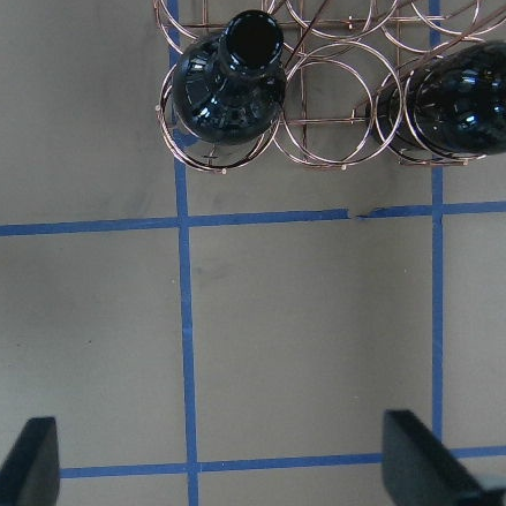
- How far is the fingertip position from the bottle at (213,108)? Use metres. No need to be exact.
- approx. 0.20 m
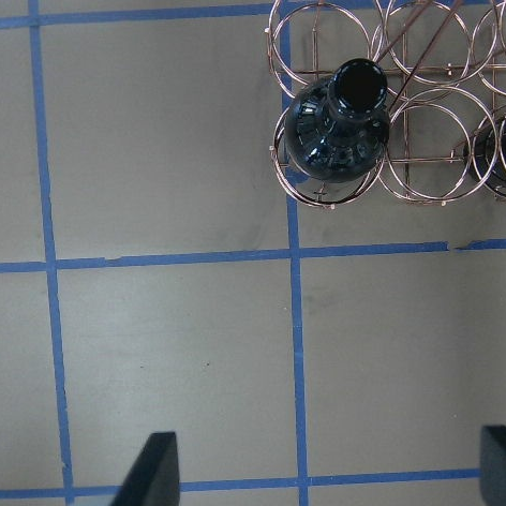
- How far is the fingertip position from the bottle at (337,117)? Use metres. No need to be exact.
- approx. 0.16 m
